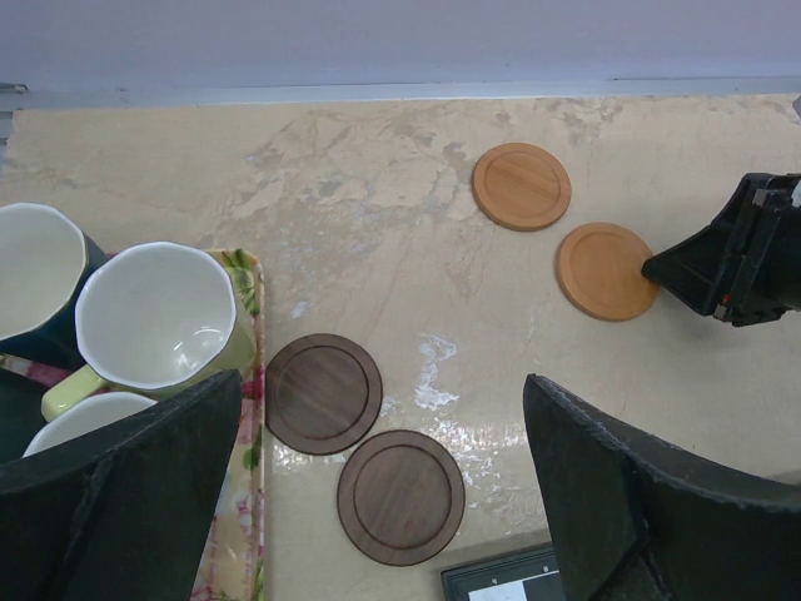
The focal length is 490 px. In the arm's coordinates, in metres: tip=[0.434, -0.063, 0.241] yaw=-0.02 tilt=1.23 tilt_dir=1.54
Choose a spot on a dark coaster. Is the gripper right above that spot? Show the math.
Dark coaster: at (402, 487)
Spot straight below the gripper: (377, 453)
Offset right in the picture: about 0.017 m
Offset up in the picture: about -0.023 m
Picture right, in the arm's axes = (cos(yaw), sin(yaw)) = (cos(-0.02), sin(-0.02)) = (1.000, -0.020)
Picture up, in the arm's axes = (-sin(yaw), cos(yaw)) = (0.020, 1.000)
Move = offset right * picture right + offset up * picture up = 0.017 * (1.000, -0.020) + (-0.023) * (0.020, 1.000) = (0.017, -0.023) m
Goal = tip + move = (0.434, -0.063) + (0.017, -0.023) = (0.451, -0.086) m
Distance to move = sqrt(0.017^2 + (-0.023)^2) = 0.029 m
Lined up (within 0.02 m)? 0.029 >= 0.02, so no
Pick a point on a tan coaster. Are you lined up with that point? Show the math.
Tan coaster: at (521, 184)
Spot straight below the gripper: (377, 453)
Offset right in the picture: about 0.122 m
Offset up in the picture: about 0.232 m
Picture right, in the arm's axes = (cos(yaw), sin(yaw)) = (cos(-0.02), sin(-0.02)) = (1.000, -0.020)
Picture up, in the arm's axes = (-sin(yaw), cos(yaw)) = (0.020, 1.000)
Move = offset right * picture right + offset up * picture up = 0.122 * (1.000, -0.020) + 0.232 * (0.020, 1.000) = (0.127, 0.230) m
Goal = tip + move = (0.434, -0.063) + (0.127, 0.230) = (0.561, 0.167) m
Distance to move = sqrt(0.127^2 + 0.230^2) = 0.263 m
Lined up (within 0.02 m)? 0.263 >= 0.02, so no
